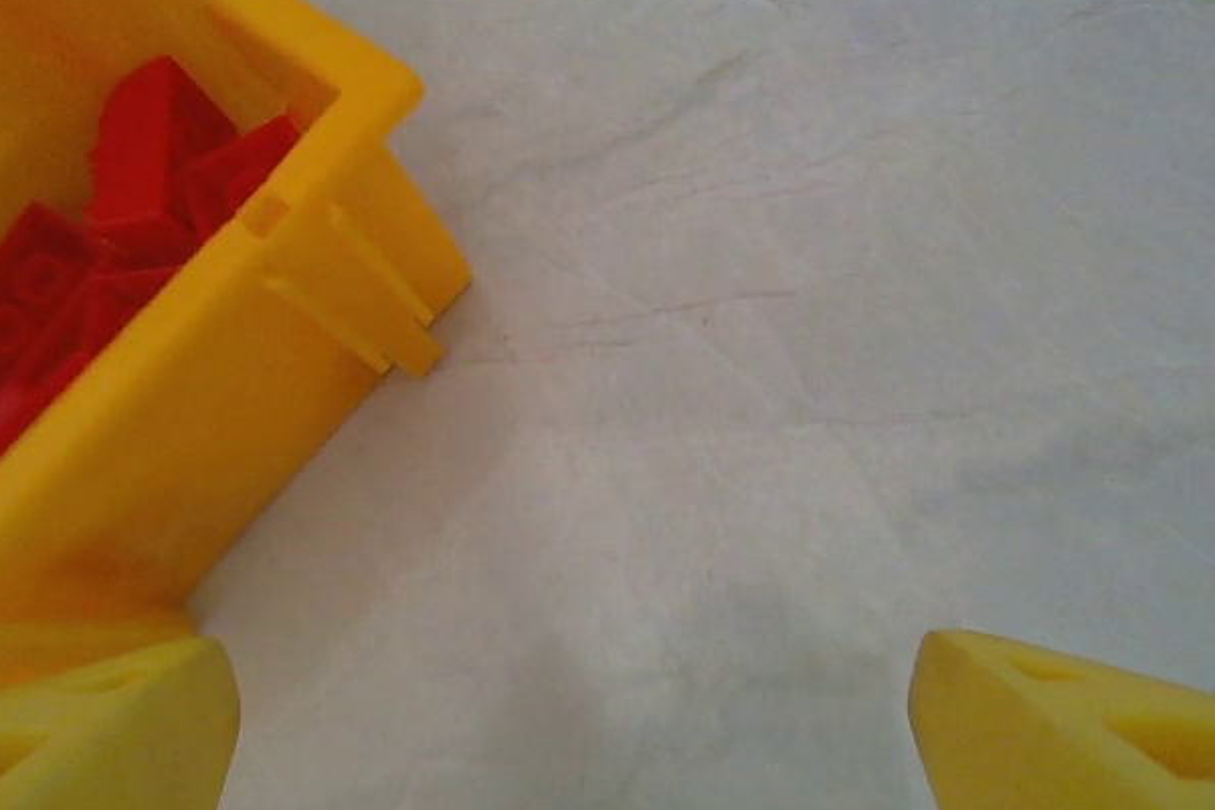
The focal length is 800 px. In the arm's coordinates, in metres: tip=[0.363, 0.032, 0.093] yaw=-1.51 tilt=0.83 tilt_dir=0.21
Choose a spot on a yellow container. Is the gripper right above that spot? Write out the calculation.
Yellow container: at (75, 548)
Spot straight below the gripper: (631, 676)
Error right in the image ≈ -0.096 m
Error up in the image ≈ 0.022 m
Image right, in the arm's axes = (cos(yaw), sin(yaw)) = (cos(-1.51), sin(-1.51)) = (0.061, -0.998)
Image up, in the arm's axes = (-sin(yaw), cos(yaw)) = (0.998, 0.061)
Move = error right × image right + error up × image up = -0.096 × (0.061, -0.998) + 0.022 × (0.998, 0.061) = (0.016, 0.097) m
New position = tip + move = (0.363, 0.032) + (0.016, 0.097) = (0.379, 0.129) m
Distance to move = √(0.016² + 0.097²) = 0.098 m
Lined up (within 0.02 m)? 0.098 ≥ 0.02, so no
